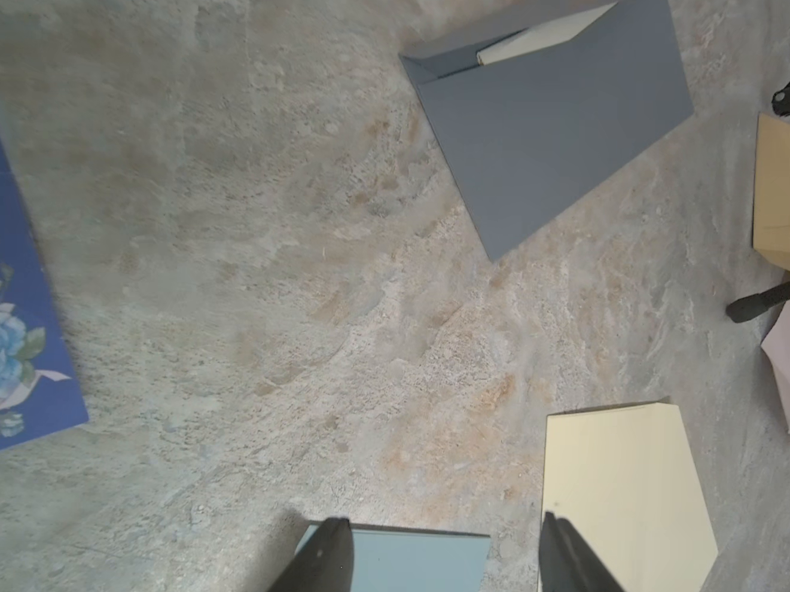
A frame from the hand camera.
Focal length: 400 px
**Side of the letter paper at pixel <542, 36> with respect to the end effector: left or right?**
Right

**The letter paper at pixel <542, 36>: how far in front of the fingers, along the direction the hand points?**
20.6 centimetres

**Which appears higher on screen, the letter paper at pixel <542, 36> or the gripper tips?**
The letter paper at pixel <542, 36>

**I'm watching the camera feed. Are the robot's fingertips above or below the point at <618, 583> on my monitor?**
Above

